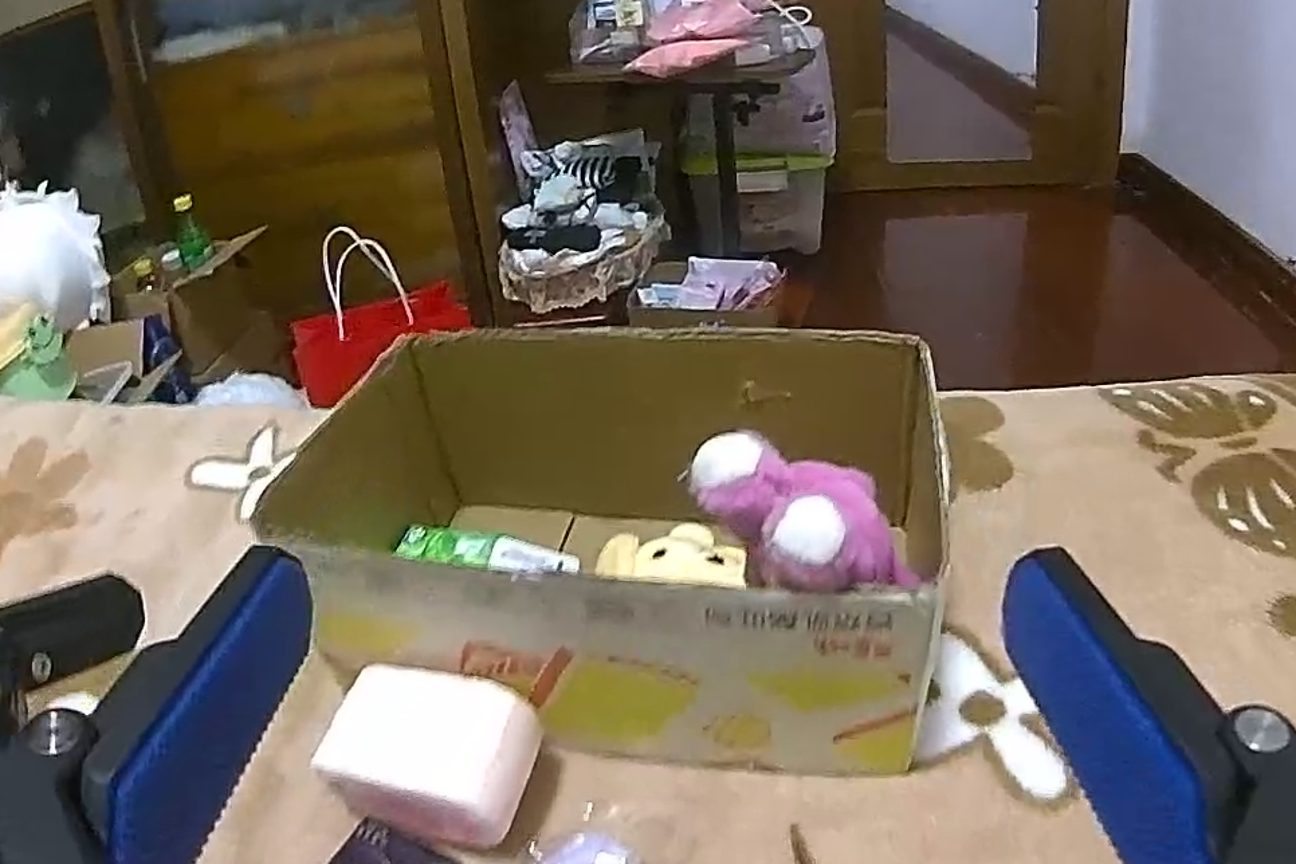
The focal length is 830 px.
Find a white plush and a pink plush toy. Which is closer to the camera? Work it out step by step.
White plush: pixel (39, 252), depth: about 91.0 cm
Pink plush toy: pixel (813, 530), depth: about 21.8 cm
Compare the depths: 21.8 < 91.0
Closer to the camera: pink plush toy
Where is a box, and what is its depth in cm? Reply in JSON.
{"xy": [553, 440], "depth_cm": 39.9}
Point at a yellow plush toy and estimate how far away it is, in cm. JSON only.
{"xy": [687, 554], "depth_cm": 32.8}
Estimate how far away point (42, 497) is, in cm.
46.3
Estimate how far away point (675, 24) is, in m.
1.188
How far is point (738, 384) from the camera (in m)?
0.365
